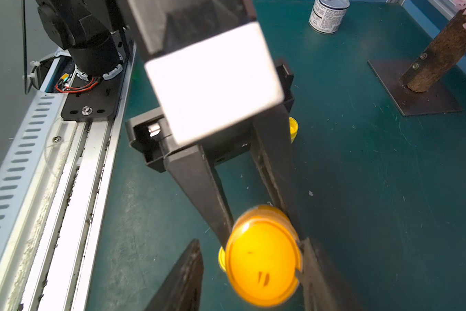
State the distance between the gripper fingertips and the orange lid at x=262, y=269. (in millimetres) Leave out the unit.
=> 11
